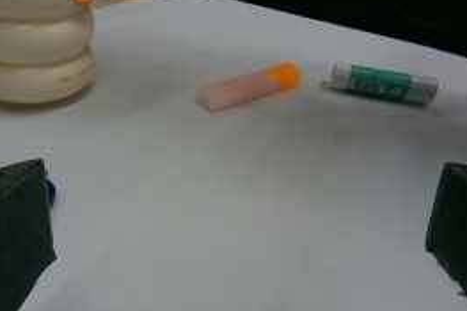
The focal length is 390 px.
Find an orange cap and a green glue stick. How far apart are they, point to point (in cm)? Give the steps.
Orange cap: at (284, 71), depth: about 37.3 cm
Green glue stick: at (379, 84), depth: about 37.1 cm
Difference in the image plane: about 9.1 cm
Depth difference = 37.3 - 37.1 = 0.2 cm
Distance = sqrt(difference in the image plane^2 + depth difference^2) = sqrt(9.1^2 + 0.2^2) = 9.1 cm
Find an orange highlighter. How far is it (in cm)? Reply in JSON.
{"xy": [231, 93], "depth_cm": 33.5}
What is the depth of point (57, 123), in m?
0.292
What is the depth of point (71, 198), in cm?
22.8
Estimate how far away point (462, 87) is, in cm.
42.7
